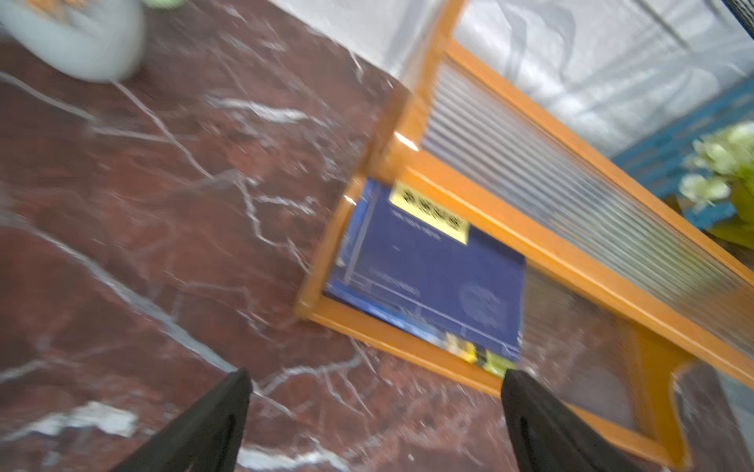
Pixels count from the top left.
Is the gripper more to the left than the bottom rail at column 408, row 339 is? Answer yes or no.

Yes.

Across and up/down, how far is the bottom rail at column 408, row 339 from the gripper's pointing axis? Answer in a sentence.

To line the gripper up with the bottom rail at column 408, row 339 in its own frame, it should move 30 millimetres right and 99 millimetres down.

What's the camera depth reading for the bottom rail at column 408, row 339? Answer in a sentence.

The distance from the camera to the bottom rail at column 408, row 339 is 239 millimetres.

